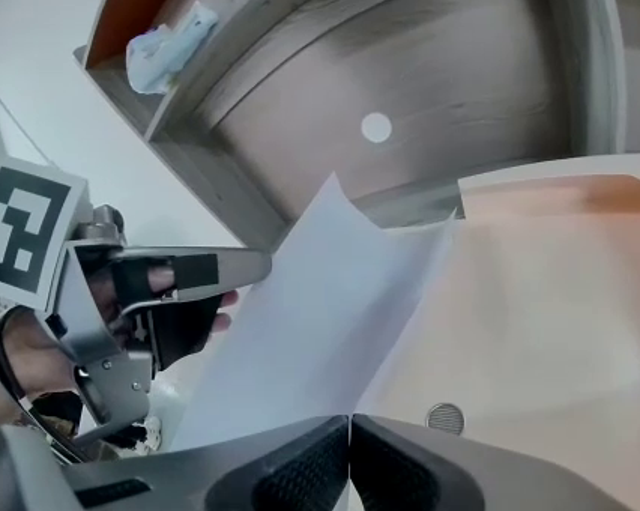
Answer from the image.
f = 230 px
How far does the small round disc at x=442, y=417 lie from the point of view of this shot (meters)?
Approximately 0.120m
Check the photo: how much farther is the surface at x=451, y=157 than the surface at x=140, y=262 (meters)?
Approximately 0.215m
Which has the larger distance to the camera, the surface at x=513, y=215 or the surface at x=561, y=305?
The surface at x=513, y=215
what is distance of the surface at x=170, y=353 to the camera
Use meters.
Approximately 0.156m
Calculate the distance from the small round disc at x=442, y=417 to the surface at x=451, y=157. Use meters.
Approximately 0.373m
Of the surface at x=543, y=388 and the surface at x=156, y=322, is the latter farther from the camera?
Yes
